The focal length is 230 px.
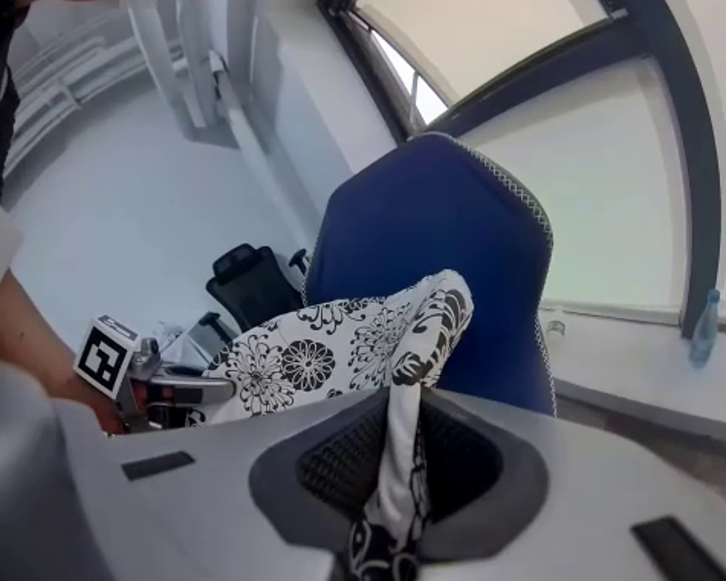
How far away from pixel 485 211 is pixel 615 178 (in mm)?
526

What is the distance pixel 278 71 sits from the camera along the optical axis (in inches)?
30.11

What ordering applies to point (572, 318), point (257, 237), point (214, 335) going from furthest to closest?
point (257, 237), point (214, 335), point (572, 318)

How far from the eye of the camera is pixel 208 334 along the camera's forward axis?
44.17 inches

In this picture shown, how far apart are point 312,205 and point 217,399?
1323 millimetres

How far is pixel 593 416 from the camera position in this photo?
0.351 meters

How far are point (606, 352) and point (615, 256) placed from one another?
294 mm

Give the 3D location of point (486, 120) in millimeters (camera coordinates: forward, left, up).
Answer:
(512, -349, 509)

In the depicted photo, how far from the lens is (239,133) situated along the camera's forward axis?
1103 mm

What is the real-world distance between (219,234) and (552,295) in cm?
188.6

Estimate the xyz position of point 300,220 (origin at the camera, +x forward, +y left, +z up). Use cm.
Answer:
(130.0, 36.8, 39.3)

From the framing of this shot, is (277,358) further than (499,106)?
No

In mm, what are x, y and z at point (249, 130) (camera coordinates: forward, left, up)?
(1112, 680, 877)

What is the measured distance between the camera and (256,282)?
1.458m

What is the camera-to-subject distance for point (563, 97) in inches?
12.53

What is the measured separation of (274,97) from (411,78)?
708 mm

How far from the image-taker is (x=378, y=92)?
2.421 ft

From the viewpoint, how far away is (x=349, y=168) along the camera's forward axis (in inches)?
31.05

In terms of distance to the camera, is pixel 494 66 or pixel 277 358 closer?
pixel 277 358

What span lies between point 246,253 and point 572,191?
1.685 metres

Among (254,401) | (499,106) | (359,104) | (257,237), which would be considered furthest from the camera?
(257,237)

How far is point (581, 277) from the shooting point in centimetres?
56.5

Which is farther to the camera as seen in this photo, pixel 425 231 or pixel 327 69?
pixel 327 69
